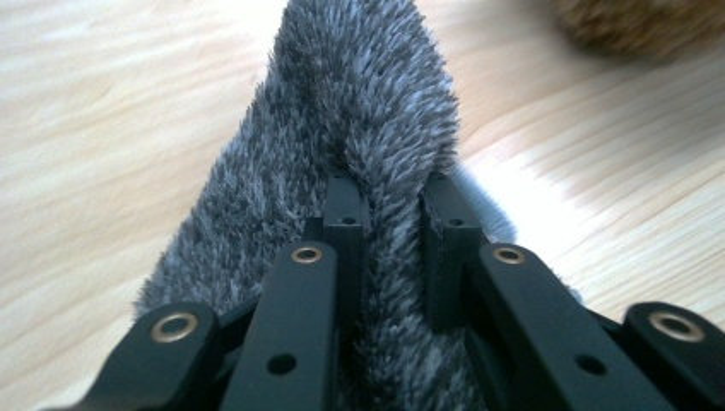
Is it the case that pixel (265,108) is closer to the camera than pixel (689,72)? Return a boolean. True
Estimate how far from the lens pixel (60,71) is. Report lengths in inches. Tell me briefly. About 8.2 inches from the camera.
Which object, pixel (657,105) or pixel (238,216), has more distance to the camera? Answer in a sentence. Pixel (657,105), it's more distant.
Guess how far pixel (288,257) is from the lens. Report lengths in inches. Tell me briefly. About 2.9 inches.
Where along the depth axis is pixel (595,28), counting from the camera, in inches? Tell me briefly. Approximately 7.8 inches.
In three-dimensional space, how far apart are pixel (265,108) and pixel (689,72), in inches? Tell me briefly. Close to 8.8 inches.
